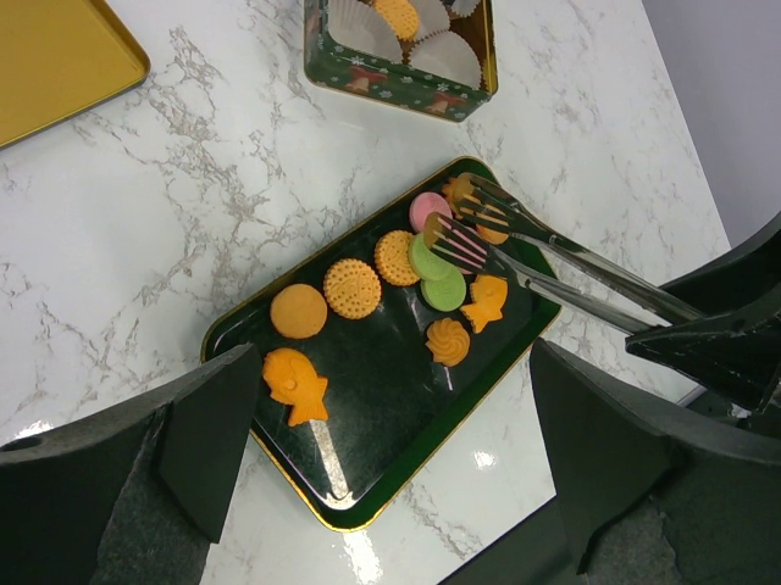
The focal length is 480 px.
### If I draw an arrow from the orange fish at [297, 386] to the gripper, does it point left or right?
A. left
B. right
B

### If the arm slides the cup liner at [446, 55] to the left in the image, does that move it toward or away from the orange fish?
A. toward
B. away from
A

